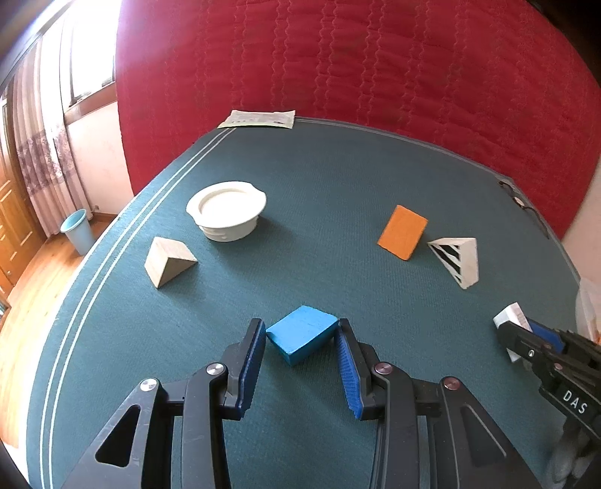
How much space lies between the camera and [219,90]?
41.6cm

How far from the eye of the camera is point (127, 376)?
101 mm

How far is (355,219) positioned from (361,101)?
0.386 meters

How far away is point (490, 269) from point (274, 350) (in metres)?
0.227

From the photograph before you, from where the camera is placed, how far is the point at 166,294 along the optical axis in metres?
0.142

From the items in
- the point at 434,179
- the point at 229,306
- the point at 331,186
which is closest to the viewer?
the point at 229,306

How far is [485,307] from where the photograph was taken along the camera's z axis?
15.4 centimetres

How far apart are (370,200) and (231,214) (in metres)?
0.146

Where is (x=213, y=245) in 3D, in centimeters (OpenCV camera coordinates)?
(-7.1, -1.5, 17.6)

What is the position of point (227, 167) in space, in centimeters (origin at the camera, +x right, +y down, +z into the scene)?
(-9.4, -12.1, 26.3)

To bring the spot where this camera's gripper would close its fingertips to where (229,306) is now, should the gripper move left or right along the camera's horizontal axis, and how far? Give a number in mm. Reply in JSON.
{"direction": "left", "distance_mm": 46}

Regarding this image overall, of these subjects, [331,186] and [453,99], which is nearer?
[331,186]

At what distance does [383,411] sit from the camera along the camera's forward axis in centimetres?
6.0

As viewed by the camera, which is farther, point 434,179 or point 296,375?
point 434,179

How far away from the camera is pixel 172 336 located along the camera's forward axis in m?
0.124

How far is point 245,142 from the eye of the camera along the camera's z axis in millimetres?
320

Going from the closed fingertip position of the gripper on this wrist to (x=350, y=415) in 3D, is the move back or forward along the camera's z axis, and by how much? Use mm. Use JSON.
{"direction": "back", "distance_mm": 27}

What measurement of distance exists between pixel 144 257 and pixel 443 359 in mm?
240

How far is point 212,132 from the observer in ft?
1.164

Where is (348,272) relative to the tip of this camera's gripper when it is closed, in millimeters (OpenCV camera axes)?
(35, -28, 38)

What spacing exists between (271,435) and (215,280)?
4.22 inches

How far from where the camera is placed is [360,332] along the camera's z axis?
0.138 meters

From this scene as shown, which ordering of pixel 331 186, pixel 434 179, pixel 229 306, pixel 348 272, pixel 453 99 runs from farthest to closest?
pixel 453 99
pixel 434 179
pixel 331 186
pixel 348 272
pixel 229 306

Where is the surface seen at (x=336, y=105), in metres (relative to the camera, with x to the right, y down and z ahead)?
(0.078, -0.353, 0.425)

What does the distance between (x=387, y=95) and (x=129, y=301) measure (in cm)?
57.1

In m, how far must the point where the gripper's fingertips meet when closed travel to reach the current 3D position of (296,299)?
0.023

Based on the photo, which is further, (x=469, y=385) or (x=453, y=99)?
(x=453, y=99)
